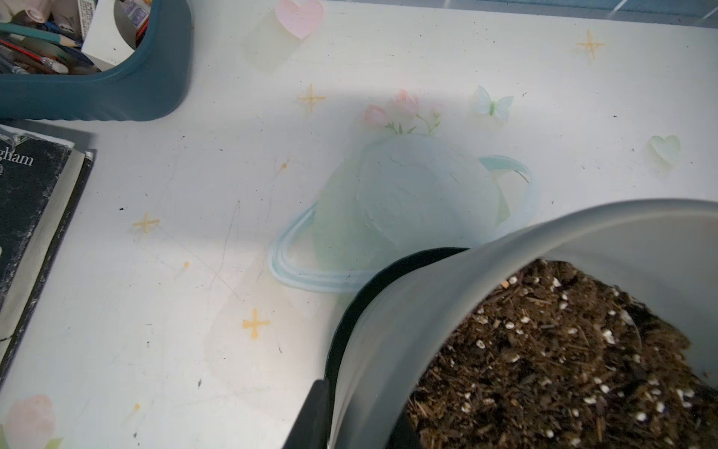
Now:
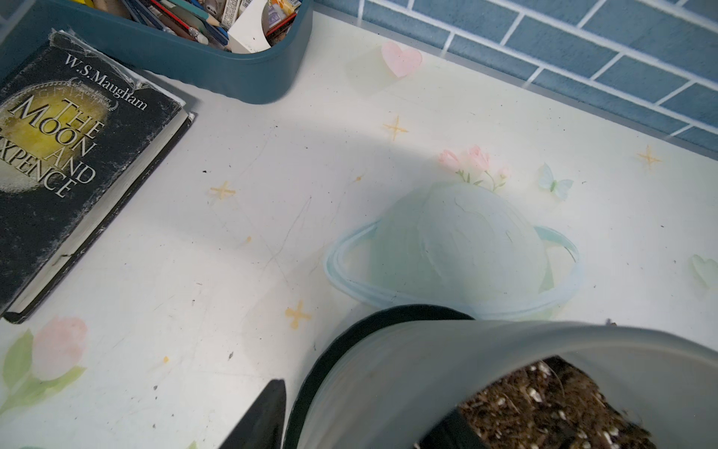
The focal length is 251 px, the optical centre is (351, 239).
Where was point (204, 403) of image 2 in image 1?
[186, 433]
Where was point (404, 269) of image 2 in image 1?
[353, 244]
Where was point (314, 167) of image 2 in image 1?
[234, 169]
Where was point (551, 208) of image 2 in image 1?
[495, 133]
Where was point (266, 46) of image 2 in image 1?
[130, 53]
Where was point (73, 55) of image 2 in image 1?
out of view
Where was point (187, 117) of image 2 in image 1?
[85, 157]
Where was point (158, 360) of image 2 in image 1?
[130, 408]
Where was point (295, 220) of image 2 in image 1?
[229, 230]
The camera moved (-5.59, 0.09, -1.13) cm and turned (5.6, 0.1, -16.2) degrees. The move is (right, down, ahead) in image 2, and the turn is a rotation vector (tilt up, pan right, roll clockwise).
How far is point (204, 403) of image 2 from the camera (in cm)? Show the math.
Same point in image 1: (186, 433)
Lens distortion: small, but non-square pixels can throw off triangulation
Estimated depth ≈ 20.5 cm
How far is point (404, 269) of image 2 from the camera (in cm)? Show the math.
Same point in image 1: (353, 244)
Lens distortion: small
Without the rotation = (353, 244) rotated by (-5.6, -0.1, 16.2) degrees = (348, 269)
Shift in x = 348 - 404 = -56 px
Pixels from centre = 348 - 351 = -3 px
Depth = (focal length * move right - pixels from centre * move ahead) / shift = (251 * (-5.59) - (-3) * (-1.13)) / (-56) = (-1403.09 - 3.39) / (-56) = -1406.48 / (-56) = 25.1 cm
